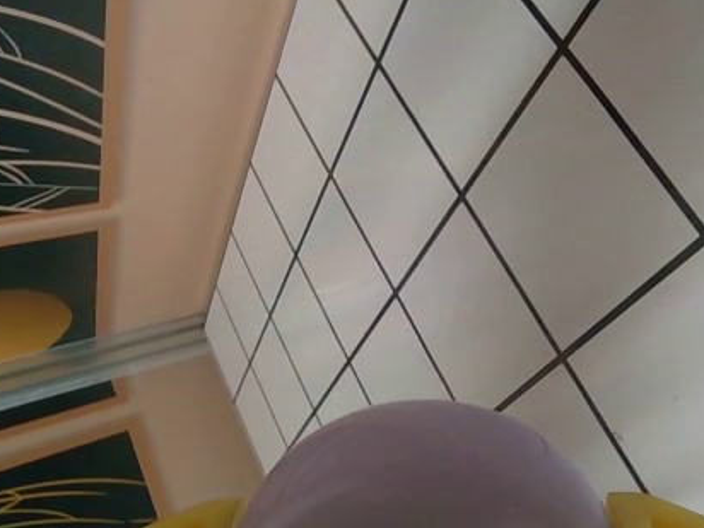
<question>Tell me the distance from the viewpoint to the spot at pixel [474, 316].</question>
<answer>That's 14.6 in.</answer>
<question>Compute the depth of the spot at pixel [200, 86] in camera coordinates.</question>
<answer>Approximately 21.4 in.</answer>
<question>dist the spot at pixel [638, 515] to the spot at pixel [412, 233]?</question>
<answer>12.9 in or so.</answer>
<question>Less than 20 in from the camera: is that where the spot at pixel [412, 233] is? Yes or no?</question>
<answer>yes</answer>
<question>depth check: the spot at pixel [467, 111] beyond the spot at pixel [638, 515]? Yes or no?</question>
<answer>yes</answer>
<question>Compute the depth of the spot at pixel [428, 164] in camera coordinates.</question>
<answer>Depth: 14.9 in.</answer>
<question>Tell me how far into the scene the spot at pixel [359, 316] sits, measured from the camera.</question>
<answer>The camera is 19.1 in from the spot at pixel [359, 316].</answer>
